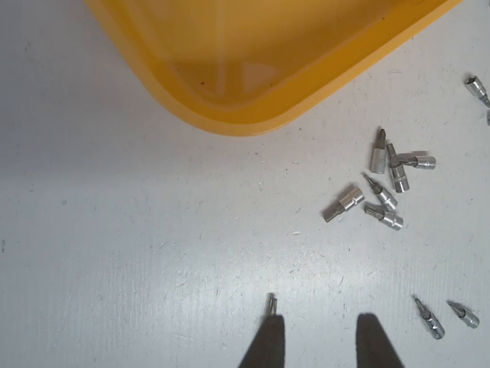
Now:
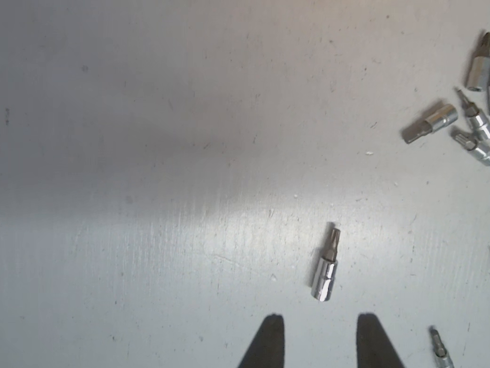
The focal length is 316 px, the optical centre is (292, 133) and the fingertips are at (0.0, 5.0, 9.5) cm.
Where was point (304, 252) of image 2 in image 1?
[248, 321]
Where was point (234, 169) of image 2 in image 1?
[185, 261]
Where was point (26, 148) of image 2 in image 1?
[17, 268]
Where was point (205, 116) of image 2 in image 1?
[159, 223]
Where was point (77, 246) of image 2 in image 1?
[57, 341]
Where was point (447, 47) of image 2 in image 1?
[352, 143]
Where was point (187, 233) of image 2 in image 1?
[148, 318]
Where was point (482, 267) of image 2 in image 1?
[408, 313]
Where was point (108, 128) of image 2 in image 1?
[82, 243]
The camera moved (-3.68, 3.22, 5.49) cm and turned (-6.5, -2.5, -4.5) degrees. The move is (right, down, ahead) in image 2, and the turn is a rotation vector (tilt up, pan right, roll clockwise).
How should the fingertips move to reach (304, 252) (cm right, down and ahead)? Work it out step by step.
Match in image 1: (248, 321)
Lens distortion: small
Corrected for the turn = (248, 321) rotated by (6.5, 2.5, 4.5) degrees = (252, 271)
Shift in x = 252 − 304 = -52 px
Pixels from centre = 252 − 292 = -40 px
Depth = (focal length × move right − pixels from centre × move ahead) ÷ shift = (316 × (-3.68) − (-40) × 5.49) ÷ (-52) = (-1162.88 − (-219.6)) ÷ (-52) = -943.28 ÷ (-52) = 18.1 cm
Right of the camera ≈ 0.7 cm
Down from the camera ≈ 6.4 cm
Offset = (right, down, depth) − fingertips = (0.7, 6.4, 18.1) − (0.0, 5.0, 9.5) = (0.7, 1.4, 8.6) cm
Is that point where the fingertips would close? no
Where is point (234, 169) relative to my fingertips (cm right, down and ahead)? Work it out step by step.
Match in image 1: (185, 261)
Lens distortion: small, but non-square pixels can throw off triangulation
Estimated depth ≈ 16.7 cm
Right of the camera = (x − centre x) × depth ÷ focal length = (234 − 292) × 16.7 ÷ 316 = -3.1 cm
Down from the camera = (y − centre y) × depth ÷ focal length = (169 − 133) × 16.7 ÷ 316 = 1.9 cm
Offset = (right, down, depth) − fingertips = (-3.1, 1.9, 16.7) − (0.0, 5.0, 9.5) = (-3.1, -3.1, 7.2) cm
Is that point where the fingertips would close? no
